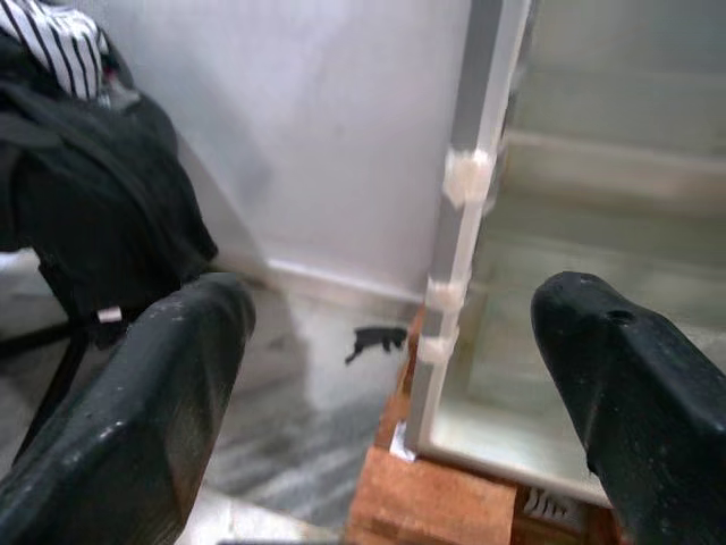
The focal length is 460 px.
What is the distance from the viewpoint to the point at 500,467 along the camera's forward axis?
0.591m

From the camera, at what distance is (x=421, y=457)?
0.642m

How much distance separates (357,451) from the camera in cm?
84.8

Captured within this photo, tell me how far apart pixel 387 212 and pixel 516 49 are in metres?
0.628

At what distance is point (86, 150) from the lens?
567mm

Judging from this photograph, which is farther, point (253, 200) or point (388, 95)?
point (253, 200)

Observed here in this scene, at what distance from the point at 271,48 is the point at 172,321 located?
82.9 centimetres

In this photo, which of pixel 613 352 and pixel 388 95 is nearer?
pixel 613 352

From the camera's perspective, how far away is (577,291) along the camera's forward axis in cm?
8.7

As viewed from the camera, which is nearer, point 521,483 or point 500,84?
point 500,84

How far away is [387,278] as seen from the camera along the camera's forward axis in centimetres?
102.2

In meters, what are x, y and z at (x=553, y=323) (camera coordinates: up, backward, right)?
(-0.010, -0.091, 0.038)

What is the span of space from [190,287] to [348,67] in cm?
76.4

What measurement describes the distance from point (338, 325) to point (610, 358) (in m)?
1.007

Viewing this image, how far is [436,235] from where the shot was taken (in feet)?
1.245

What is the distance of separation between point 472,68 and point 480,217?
0.397ft

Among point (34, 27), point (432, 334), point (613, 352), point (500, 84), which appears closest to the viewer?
point (613, 352)

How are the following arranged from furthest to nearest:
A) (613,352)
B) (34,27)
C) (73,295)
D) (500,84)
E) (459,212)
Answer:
(34,27)
(73,295)
(459,212)
(500,84)
(613,352)

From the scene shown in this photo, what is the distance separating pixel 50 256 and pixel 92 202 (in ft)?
0.276

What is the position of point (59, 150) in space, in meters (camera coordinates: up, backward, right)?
(0.147, -0.535, -0.361)

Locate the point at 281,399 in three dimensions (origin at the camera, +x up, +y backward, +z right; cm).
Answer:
(-25.1, -92.3, -16.9)

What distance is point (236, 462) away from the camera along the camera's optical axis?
83.2 centimetres

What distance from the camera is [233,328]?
0.089 m
